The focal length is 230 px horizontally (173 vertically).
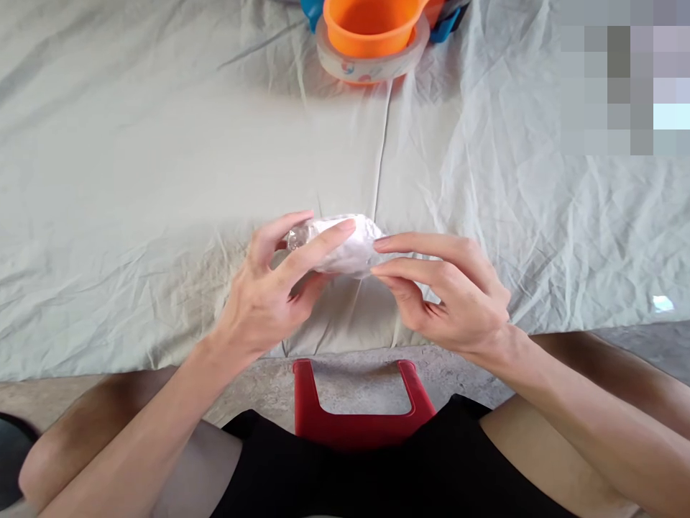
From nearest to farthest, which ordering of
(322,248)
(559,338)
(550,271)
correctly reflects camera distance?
(322,248) → (550,271) → (559,338)

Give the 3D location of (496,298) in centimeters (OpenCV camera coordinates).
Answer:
(8.5, 3.0, 13.9)

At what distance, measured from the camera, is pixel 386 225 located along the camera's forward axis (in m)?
0.240

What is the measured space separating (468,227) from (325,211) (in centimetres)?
14.8

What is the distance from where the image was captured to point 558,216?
258mm

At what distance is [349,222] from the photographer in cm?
14.5

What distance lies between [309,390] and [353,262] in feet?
1.899

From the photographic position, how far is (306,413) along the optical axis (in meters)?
0.490

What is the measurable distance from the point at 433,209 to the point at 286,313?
197mm

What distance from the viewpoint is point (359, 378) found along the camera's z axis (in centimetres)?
72.6

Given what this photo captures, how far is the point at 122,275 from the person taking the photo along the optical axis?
0.211 metres

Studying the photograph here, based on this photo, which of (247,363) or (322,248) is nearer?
(322,248)

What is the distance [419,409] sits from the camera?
0.529 meters

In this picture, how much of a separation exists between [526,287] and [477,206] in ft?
0.393

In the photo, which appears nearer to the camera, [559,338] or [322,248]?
[322,248]

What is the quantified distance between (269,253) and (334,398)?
32.13 inches

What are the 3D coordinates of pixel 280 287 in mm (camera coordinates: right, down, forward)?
(-42, 24, 142)

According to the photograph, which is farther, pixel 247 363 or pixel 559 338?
pixel 559 338

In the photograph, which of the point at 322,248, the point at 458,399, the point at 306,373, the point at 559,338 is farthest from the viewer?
the point at 306,373

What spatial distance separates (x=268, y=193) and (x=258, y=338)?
7.25 inches

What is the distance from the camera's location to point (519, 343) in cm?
19.5

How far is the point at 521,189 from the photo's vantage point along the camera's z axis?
0.255m

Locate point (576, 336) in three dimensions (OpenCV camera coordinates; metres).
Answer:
(0.350, 0.156, 0.387)
